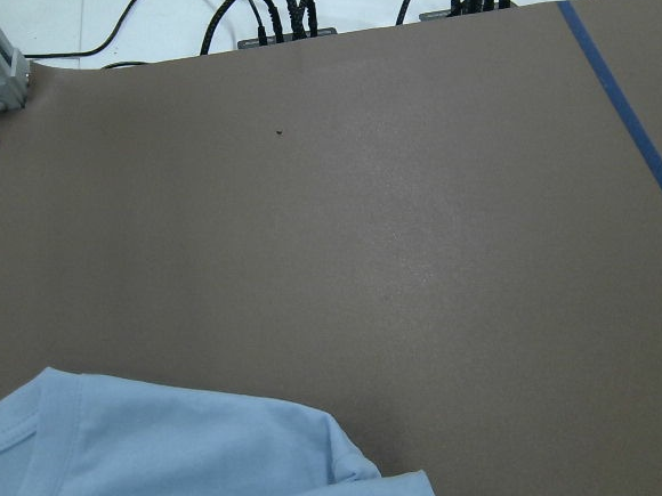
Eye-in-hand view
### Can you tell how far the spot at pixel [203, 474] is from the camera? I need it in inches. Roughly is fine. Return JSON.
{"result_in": 9}

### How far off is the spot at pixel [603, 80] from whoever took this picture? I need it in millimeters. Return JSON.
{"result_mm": 348}

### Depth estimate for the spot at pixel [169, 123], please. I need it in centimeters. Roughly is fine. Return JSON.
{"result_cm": 34}

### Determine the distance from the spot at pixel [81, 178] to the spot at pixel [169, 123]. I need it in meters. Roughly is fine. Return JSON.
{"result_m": 0.06}

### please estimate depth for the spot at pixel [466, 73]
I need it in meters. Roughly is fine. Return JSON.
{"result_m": 0.35}

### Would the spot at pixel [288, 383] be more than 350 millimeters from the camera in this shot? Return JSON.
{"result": false}

